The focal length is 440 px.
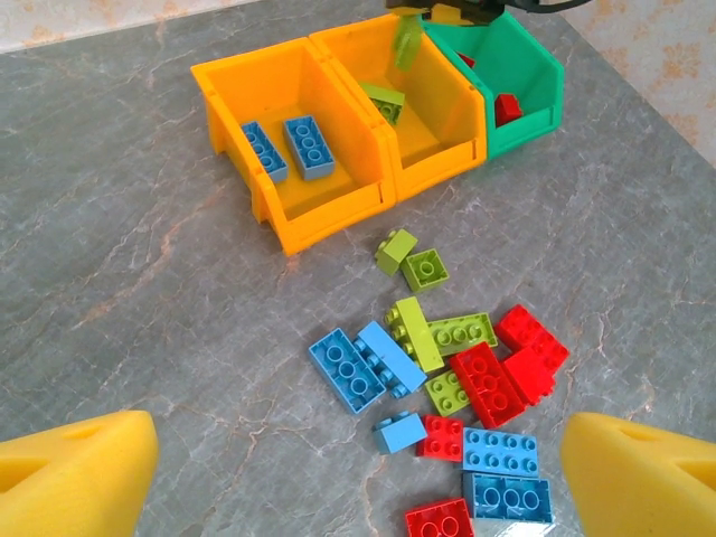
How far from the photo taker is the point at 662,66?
626 mm

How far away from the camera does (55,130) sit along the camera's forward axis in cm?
42.2

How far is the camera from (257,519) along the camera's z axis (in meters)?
0.317

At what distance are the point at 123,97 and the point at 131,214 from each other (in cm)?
14.2

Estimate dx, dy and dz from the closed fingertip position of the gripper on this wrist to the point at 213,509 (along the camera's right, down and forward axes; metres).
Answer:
(-0.102, 0.138, 0.221)

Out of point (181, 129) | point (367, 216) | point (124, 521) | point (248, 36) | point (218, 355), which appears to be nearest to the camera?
point (124, 521)

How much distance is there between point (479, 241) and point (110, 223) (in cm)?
35.5

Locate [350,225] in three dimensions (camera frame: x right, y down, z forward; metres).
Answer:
(-0.002, -0.044, 0.436)

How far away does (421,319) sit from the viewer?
0.373m

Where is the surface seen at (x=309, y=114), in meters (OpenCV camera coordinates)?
(-0.046, -0.167, 0.472)

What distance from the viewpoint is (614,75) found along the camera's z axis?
0.622 meters

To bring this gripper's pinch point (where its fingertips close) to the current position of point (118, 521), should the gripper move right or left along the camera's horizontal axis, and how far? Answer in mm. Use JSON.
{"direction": "left", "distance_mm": 45}

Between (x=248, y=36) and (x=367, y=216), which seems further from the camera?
(x=248, y=36)

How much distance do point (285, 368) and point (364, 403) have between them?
71 mm

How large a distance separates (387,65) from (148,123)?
274 mm

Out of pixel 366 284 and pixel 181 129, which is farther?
pixel 181 129

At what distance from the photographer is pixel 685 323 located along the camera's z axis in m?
0.461

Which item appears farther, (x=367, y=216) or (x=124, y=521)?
(x=367, y=216)

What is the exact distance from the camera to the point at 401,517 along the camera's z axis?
0.335 meters

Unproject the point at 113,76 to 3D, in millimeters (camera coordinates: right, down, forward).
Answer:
(-253, -204, 461)

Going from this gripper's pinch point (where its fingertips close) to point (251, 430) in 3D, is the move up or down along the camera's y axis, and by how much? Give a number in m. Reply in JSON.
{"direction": "down", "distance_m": 0.090}

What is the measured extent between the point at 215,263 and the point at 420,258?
0.613 feet

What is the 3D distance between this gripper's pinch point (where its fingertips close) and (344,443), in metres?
0.277

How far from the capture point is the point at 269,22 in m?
0.539

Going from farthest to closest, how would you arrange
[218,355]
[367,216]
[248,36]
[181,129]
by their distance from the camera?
[248,36] > [181,129] > [367,216] > [218,355]

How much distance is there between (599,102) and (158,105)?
0.555m

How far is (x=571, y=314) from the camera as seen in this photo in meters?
0.439
